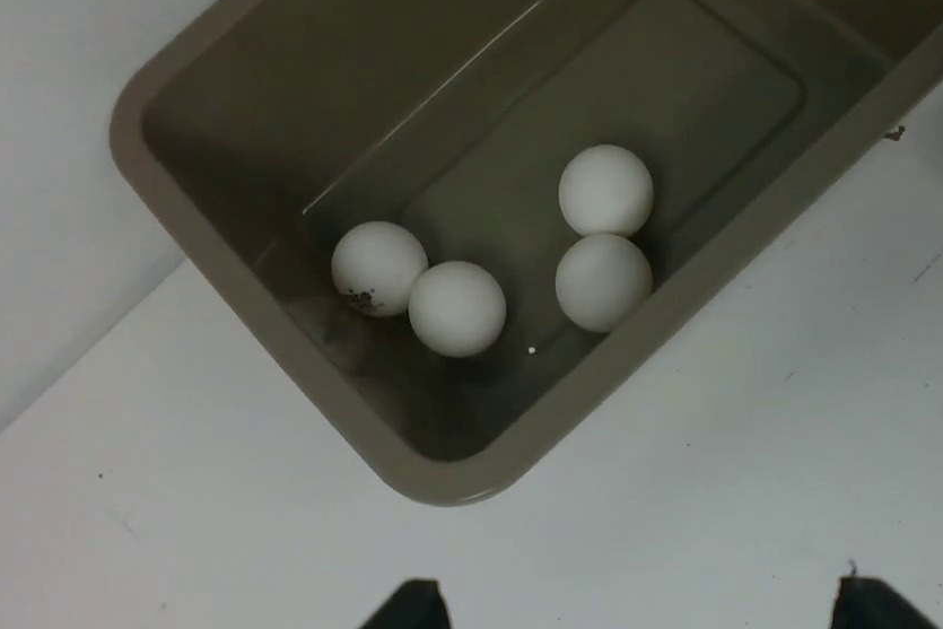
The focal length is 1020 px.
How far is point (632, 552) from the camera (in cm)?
40.6
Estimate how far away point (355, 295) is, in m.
0.428
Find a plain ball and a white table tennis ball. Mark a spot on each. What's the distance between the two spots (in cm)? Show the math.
Plain ball: at (456, 302), depth ≈ 40.9 cm
White table tennis ball: at (607, 189), depth ≈ 41.4 cm
Gap in the image plane ≈ 7.6 cm
Depth gap = 41.4 - 40.9 = 0.5 cm
Straight-line distance = sqrt(gap in the image plane^2 + depth gap^2) = sqrt(7.6^2 + 0.5^2) = 7.6 cm
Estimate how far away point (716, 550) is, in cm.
40.2
